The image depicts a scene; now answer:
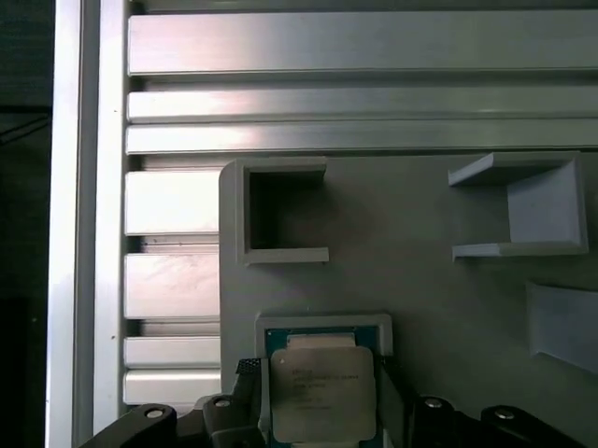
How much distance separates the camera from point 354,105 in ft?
0.60

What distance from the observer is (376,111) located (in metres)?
0.18

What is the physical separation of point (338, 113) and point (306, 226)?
0.194 feet

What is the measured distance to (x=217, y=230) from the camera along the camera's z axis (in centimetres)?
17.9

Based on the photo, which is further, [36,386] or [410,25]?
[36,386]

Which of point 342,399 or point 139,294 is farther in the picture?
point 139,294

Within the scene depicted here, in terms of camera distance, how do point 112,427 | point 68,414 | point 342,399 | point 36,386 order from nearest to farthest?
point 112,427 → point 342,399 → point 68,414 → point 36,386

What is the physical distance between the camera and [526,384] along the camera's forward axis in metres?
0.17

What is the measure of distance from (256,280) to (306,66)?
0.11m

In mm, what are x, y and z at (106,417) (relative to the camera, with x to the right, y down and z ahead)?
(-90, 90, 173)

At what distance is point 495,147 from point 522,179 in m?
0.03

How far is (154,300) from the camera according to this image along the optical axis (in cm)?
17.7

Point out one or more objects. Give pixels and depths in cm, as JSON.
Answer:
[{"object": "holder", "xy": [430, 281], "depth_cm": 17.0}]

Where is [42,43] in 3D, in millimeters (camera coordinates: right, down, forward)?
(-747, -542, 1076)

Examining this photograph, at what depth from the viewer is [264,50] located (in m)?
0.18

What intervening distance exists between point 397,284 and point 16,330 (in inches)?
46.60

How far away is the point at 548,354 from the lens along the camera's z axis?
159 mm

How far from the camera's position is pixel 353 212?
0.566 feet
